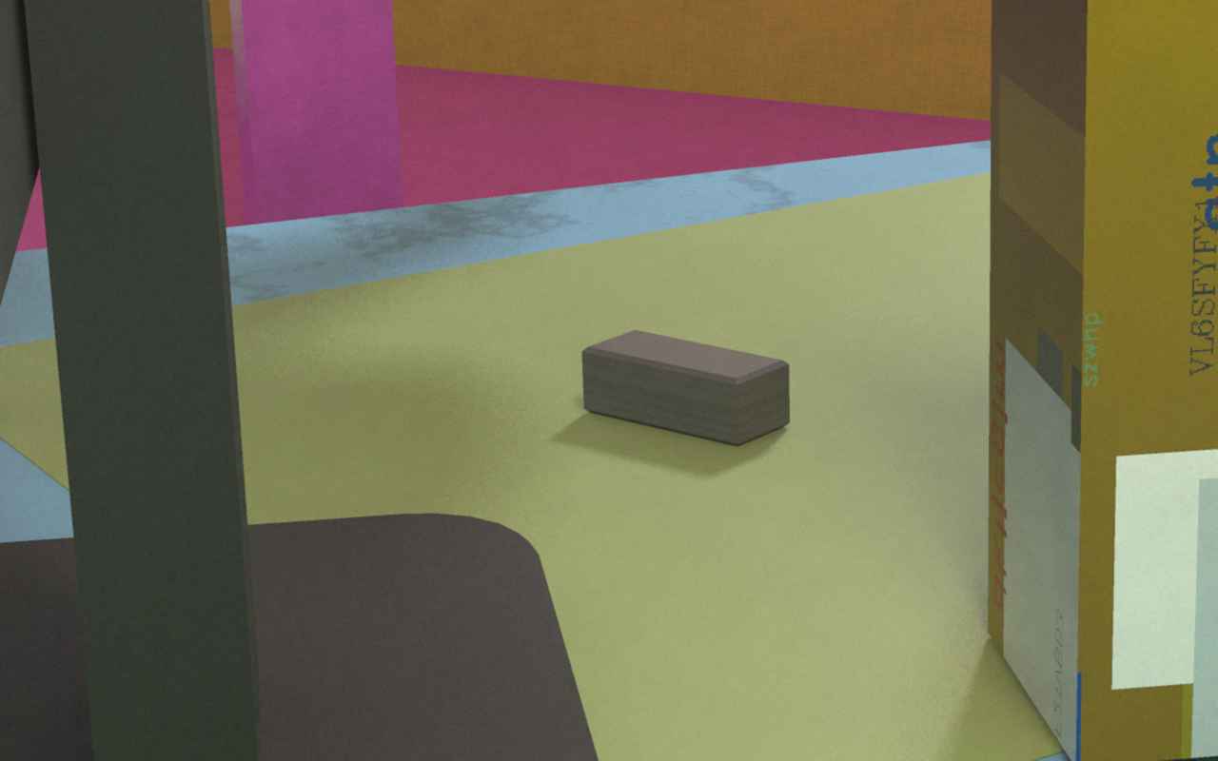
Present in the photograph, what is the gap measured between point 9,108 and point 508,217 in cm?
47.1

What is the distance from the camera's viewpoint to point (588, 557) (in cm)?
59.0

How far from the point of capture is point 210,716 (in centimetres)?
45.2

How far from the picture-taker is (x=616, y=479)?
0.636 m

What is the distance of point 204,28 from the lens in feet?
1.382

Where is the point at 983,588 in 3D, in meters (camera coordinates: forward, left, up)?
(0.567, -0.072, -0.040)

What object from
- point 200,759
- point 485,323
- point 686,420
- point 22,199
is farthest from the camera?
point 485,323

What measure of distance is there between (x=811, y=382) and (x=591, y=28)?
386.1 cm

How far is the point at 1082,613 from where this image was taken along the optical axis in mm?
478

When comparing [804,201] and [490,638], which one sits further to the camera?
[804,201]

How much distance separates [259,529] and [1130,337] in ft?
0.643

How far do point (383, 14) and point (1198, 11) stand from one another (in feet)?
10.268

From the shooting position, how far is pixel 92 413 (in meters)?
0.436

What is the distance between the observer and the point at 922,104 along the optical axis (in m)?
4.244

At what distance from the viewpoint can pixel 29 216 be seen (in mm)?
3826

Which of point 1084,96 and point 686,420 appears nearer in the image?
point 1084,96

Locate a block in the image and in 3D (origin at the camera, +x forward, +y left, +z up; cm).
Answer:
(686, 387), at (65.9, -1.7, -0.2)

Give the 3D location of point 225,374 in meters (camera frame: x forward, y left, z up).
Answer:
(0.436, 0.057, 0.001)
